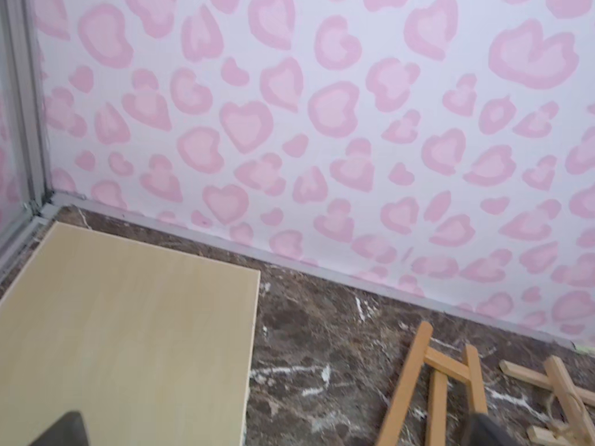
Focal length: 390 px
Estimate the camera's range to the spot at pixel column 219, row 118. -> approximately 0.520 metres
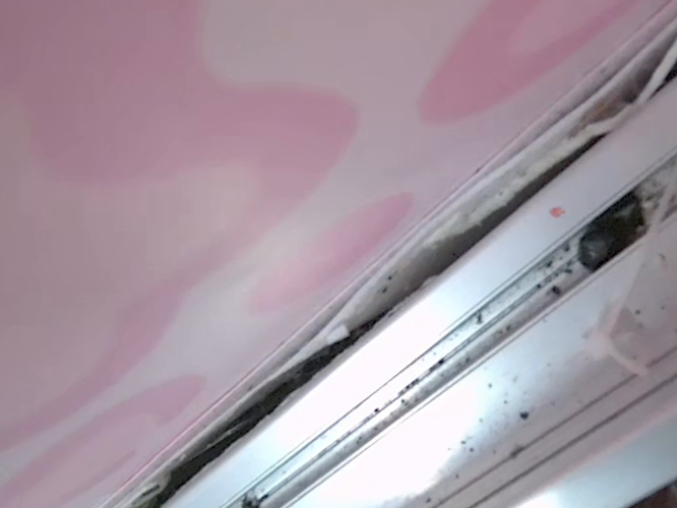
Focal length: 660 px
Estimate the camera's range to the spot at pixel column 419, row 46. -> approximately 0.065 metres
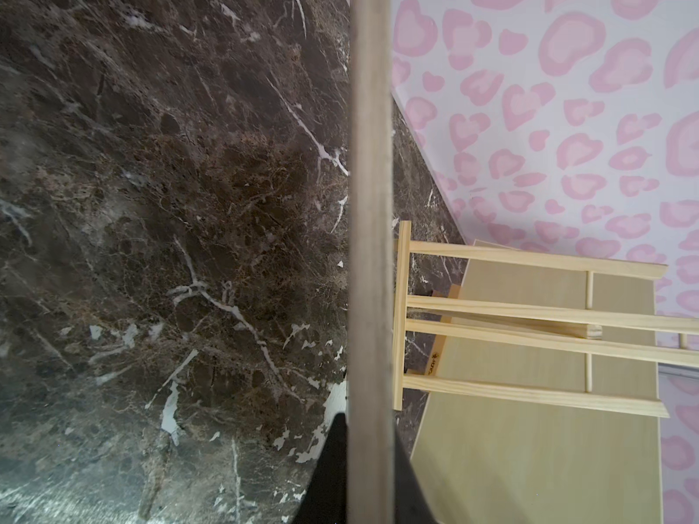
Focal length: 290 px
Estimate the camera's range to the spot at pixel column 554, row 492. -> approximately 0.378 metres
